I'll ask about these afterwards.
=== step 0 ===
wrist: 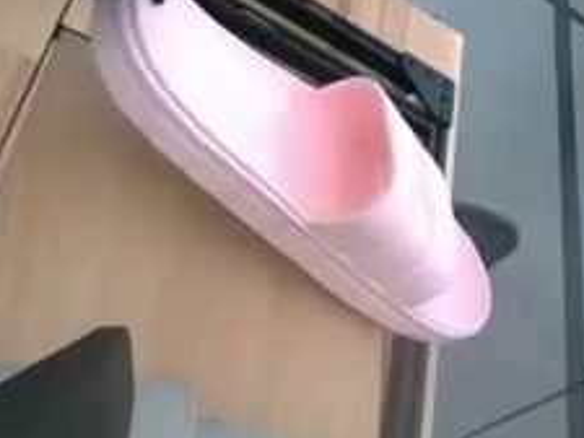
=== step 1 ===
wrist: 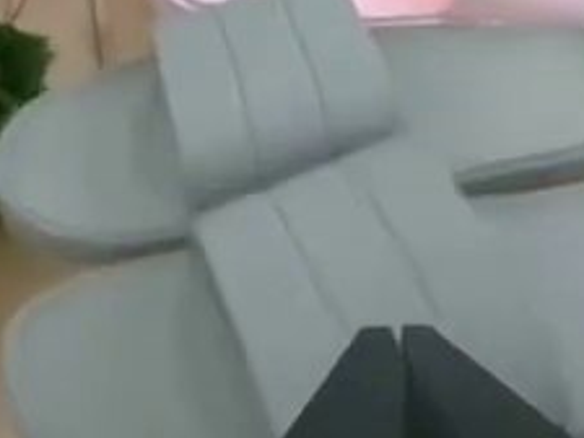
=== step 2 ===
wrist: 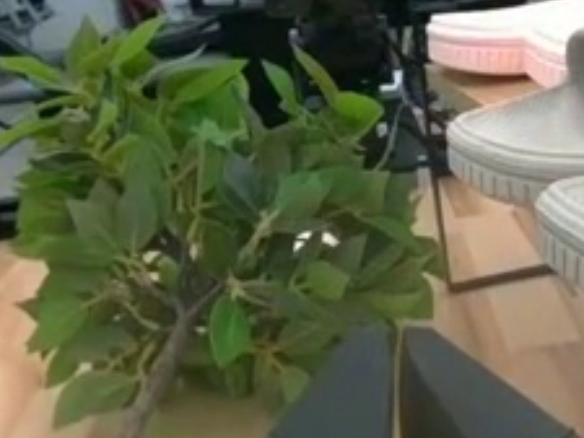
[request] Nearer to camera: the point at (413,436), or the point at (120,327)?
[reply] point at (413,436)
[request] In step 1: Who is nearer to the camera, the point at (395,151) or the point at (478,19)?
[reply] point at (395,151)
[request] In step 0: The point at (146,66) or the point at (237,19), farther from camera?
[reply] point at (237,19)
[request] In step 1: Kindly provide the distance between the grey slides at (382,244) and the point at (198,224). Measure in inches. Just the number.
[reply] 2.1
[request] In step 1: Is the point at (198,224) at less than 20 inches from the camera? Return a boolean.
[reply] True
